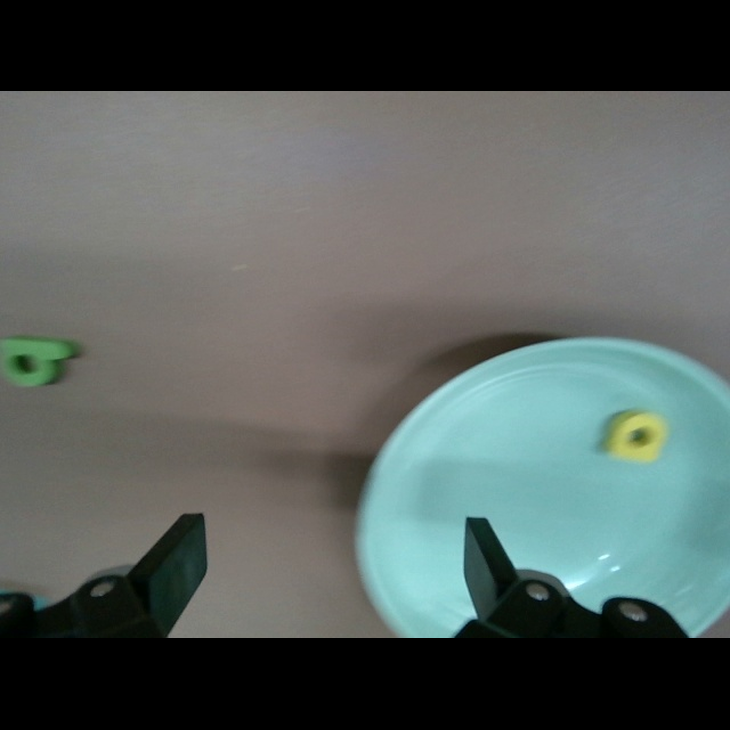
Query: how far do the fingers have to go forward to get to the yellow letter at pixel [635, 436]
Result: About 0.059 m
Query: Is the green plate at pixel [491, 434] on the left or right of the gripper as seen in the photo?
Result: Right
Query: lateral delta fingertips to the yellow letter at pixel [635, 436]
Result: Right: 0.147 m
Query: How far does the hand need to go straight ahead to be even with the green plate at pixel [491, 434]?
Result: About 0.063 m
